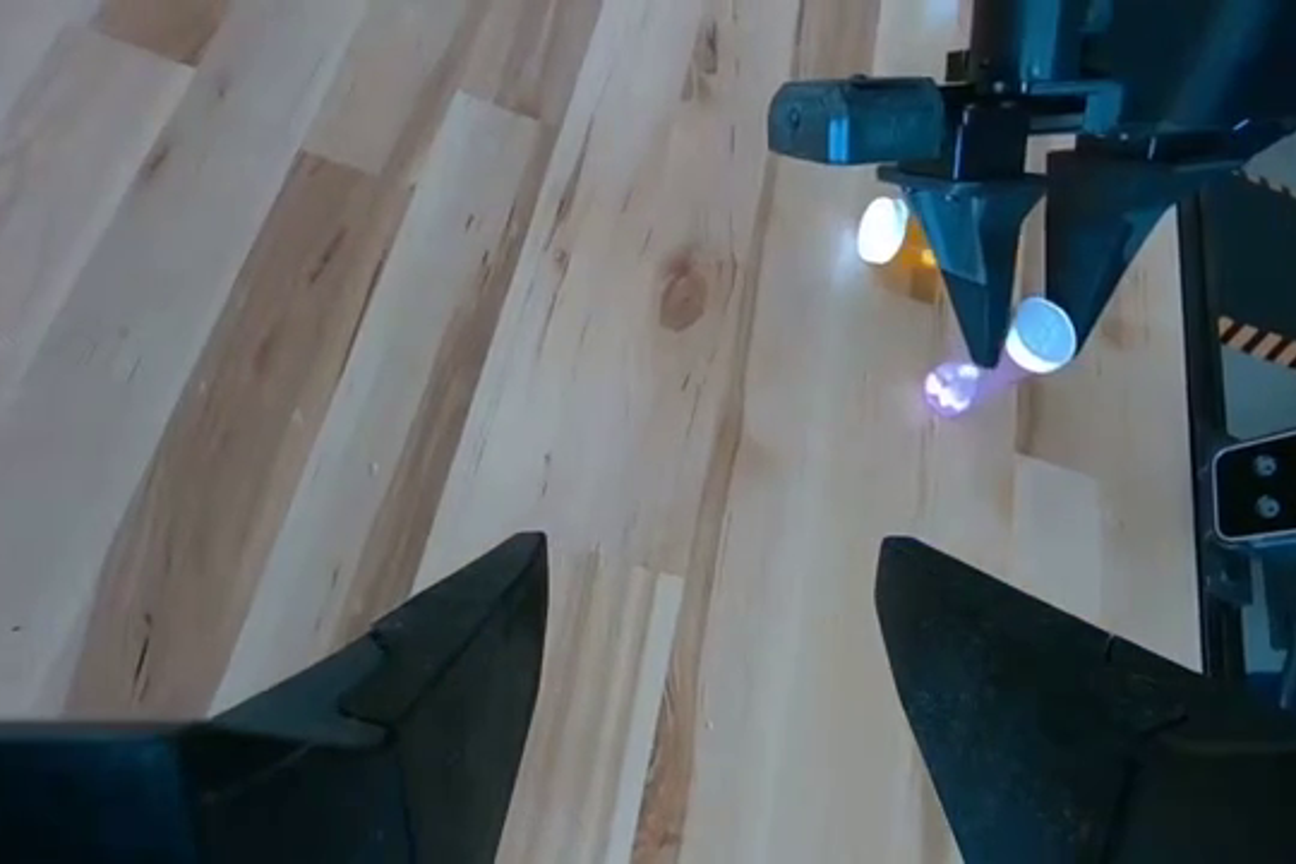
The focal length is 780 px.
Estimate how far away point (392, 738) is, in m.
0.057
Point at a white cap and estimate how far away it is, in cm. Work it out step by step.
Location: (1045, 339)
Endpoints: (1041, 298), (1041, 373)
Span in pixels = 373 - 298 = 75 px
Actual span ~ 2.6 cm
Distance from the camera = focal length * actual span / span in pixels = 780 * 2.6 / 75 = 27.0 cm
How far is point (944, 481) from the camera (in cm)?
32.1
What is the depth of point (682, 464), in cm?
29.2
